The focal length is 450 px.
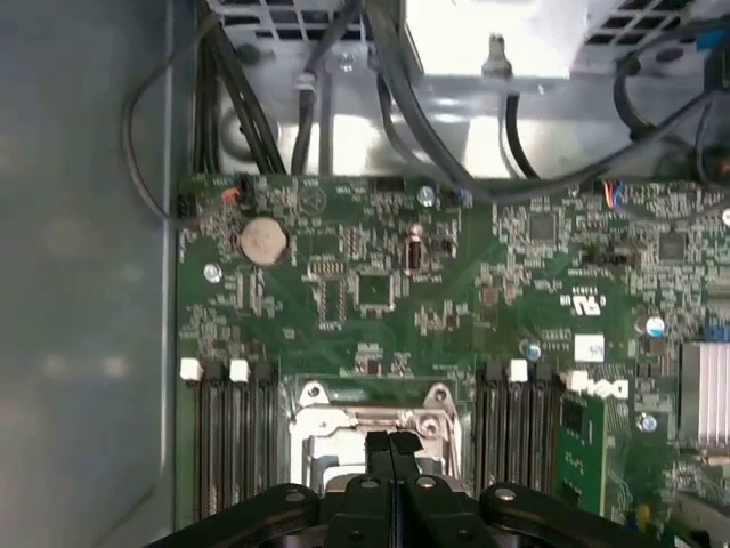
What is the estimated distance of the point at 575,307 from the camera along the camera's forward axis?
0.20 meters

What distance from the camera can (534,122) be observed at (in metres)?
0.21

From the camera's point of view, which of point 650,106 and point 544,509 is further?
point 650,106

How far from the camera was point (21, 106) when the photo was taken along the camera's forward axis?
11.2 cm

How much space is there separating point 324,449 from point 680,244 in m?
0.18

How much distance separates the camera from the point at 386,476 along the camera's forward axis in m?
0.12

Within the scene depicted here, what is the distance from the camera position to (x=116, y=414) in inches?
6.32

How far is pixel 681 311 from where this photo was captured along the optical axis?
0.20m

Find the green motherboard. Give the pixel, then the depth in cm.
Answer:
(376, 297), 20.1 cm

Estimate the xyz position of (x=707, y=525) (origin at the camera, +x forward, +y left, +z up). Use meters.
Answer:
(0.162, -0.125, -0.089)

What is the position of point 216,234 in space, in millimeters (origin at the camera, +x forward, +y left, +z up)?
(202, 65, 20)

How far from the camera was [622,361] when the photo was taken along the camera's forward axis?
7.88 inches

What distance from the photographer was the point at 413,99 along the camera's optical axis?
0.14 m

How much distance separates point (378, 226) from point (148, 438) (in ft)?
0.43

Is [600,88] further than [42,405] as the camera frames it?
Yes

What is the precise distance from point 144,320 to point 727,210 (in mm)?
254

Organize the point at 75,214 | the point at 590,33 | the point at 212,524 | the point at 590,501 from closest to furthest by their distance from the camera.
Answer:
the point at 212,524 → the point at 75,214 → the point at 590,501 → the point at 590,33

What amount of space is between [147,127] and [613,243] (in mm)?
202
